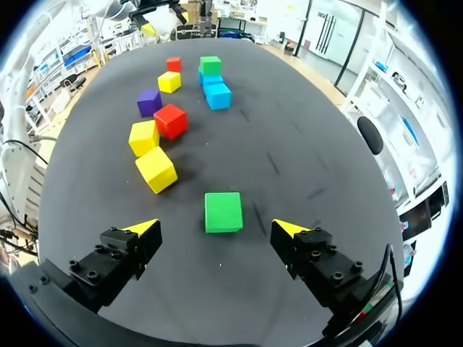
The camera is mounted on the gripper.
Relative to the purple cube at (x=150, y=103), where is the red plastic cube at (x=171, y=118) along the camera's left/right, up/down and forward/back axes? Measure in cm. 4.3cm right, 3.6cm down and 2.2cm back
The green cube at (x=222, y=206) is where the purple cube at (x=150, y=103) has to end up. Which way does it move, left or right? Right
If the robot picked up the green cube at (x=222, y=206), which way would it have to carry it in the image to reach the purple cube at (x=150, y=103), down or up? Up
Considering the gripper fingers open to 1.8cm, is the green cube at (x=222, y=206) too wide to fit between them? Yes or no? Yes
